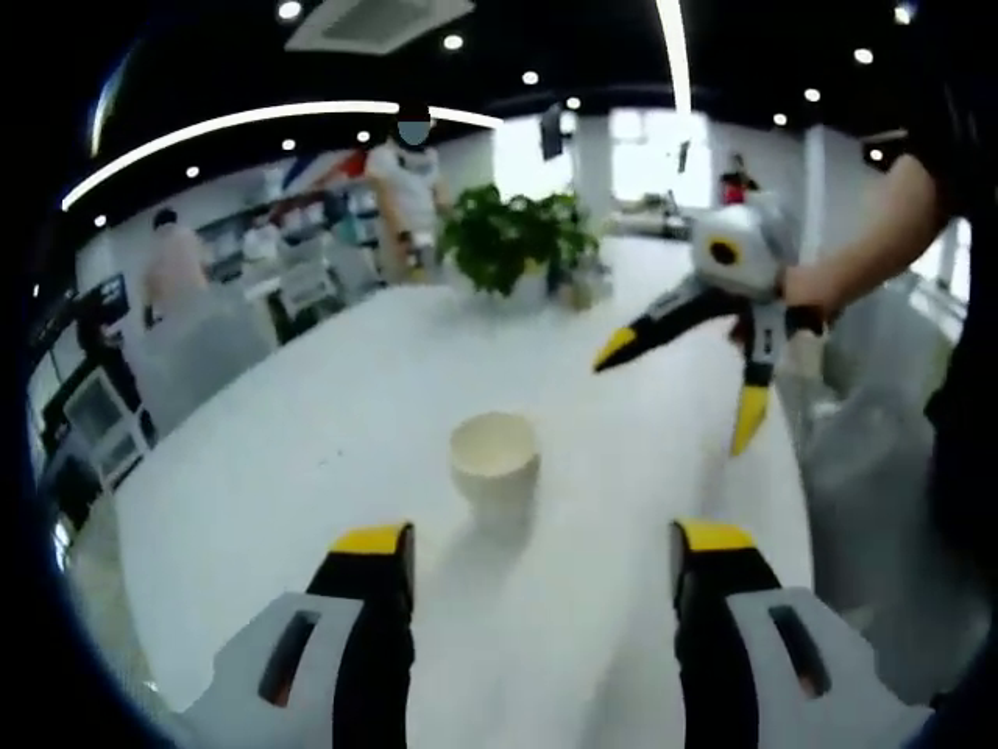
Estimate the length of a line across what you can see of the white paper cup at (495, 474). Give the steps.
True span ≈ 6.3 cm
Endpoints: (452, 474), (537, 474)
Span in pixels = 537 - 452 = 85 px
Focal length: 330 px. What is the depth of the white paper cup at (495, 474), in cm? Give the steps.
Depth = focal length × true span / span in pixels = 330 × 6.3 / 85 = 24.5 cm
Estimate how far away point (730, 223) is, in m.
0.194
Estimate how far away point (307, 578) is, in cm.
24.5
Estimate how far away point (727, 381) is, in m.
0.496
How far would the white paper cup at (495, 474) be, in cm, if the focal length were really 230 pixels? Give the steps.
Depth = focal length × true span / span in pixels = 230 × 6.3 / 85 = 17.0 cm
